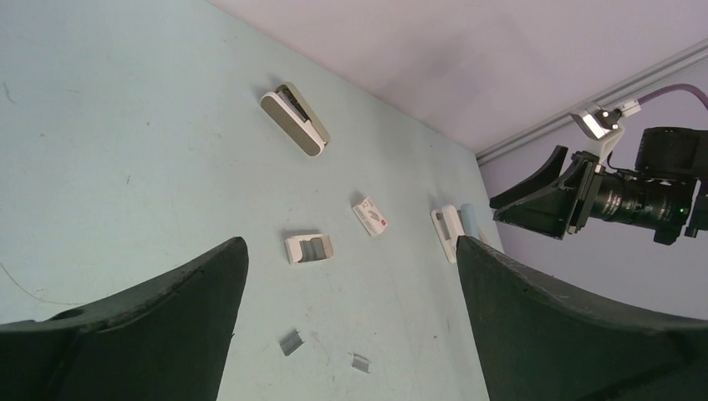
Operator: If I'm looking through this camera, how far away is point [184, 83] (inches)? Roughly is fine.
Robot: About 16 inches from the camera.
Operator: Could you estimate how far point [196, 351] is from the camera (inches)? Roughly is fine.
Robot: 4 inches.
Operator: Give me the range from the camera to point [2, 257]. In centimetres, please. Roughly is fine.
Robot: The camera is 25 centimetres from point [2, 257].
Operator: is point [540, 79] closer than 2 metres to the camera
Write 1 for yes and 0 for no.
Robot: 1
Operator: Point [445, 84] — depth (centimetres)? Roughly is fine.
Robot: Point [445, 84] sits about 72 centimetres away.
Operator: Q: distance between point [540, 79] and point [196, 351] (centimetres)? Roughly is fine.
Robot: Around 83 centimetres, point to point.
